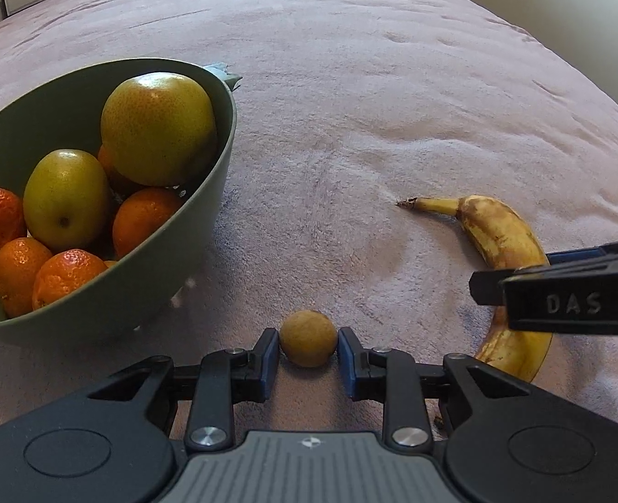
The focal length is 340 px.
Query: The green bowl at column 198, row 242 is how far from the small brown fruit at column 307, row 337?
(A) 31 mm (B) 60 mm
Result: B
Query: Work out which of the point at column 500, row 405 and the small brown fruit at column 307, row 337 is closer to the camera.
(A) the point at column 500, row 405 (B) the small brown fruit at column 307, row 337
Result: A
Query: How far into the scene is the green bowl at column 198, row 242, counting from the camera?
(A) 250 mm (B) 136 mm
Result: B
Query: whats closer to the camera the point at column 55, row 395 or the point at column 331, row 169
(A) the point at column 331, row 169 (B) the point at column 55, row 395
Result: B
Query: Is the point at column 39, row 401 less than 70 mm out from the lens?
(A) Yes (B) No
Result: B
